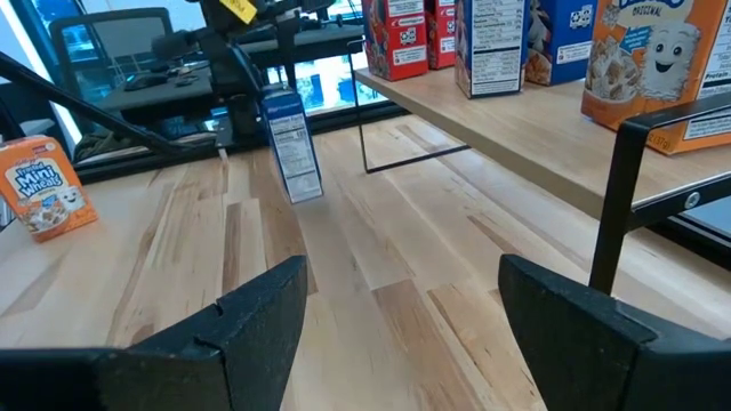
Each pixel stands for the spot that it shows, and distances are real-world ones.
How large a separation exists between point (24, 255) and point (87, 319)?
20.9cm

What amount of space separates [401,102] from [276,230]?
21.3 centimetres

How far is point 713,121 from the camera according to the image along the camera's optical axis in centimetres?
16.1

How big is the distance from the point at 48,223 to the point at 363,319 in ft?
1.507

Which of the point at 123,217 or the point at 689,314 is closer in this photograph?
the point at 689,314

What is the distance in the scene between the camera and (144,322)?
13.00 inches

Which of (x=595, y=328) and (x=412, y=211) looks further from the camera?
(x=412, y=211)

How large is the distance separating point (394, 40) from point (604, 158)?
252 millimetres

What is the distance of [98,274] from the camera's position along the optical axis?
1.328ft

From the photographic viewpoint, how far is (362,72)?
1.489 feet

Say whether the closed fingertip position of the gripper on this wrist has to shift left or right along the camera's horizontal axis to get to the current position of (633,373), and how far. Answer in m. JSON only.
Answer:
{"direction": "right", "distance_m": 0.031}

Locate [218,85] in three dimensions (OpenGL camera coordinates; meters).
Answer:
(-0.264, 0.206, -0.630)

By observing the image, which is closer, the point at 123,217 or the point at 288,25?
the point at 288,25

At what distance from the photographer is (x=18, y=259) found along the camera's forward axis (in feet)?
1.479

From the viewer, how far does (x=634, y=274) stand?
31.1 centimetres

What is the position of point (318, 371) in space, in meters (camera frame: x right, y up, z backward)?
(-0.039, -0.120, -0.266)

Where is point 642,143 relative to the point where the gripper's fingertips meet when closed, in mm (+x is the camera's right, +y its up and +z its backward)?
(83, 40, -18)

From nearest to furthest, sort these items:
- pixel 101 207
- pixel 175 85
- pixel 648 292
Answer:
1. pixel 648 292
2. pixel 101 207
3. pixel 175 85

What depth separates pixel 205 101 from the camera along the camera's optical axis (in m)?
0.995

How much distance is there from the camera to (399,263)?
0.362 metres

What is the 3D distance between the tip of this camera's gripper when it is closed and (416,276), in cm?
23.8

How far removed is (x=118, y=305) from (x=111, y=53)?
63.62 inches

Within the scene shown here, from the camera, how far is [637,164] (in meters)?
0.131

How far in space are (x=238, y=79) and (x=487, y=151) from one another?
534 mm

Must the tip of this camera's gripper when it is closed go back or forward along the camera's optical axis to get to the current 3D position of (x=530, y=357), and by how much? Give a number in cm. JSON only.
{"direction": "back", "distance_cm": 2.1}

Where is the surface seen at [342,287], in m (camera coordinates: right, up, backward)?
(-0.028, -0.075, -0.342)

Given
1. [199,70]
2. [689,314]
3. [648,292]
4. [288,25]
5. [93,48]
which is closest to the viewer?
[689,314]
